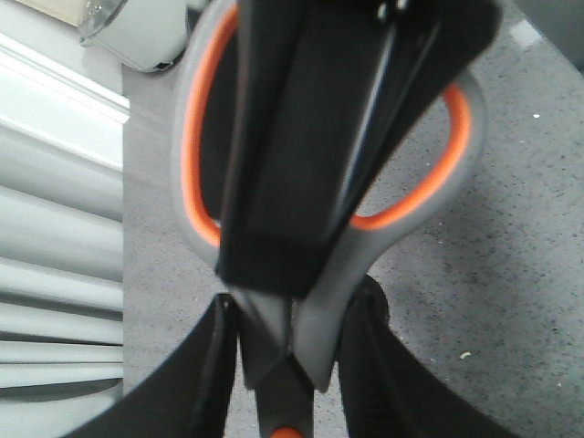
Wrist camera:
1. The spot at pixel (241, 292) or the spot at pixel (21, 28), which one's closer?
the spot at pixel (241, 292)
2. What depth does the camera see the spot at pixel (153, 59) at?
818 millimetres
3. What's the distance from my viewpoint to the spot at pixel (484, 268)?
348 millimetres
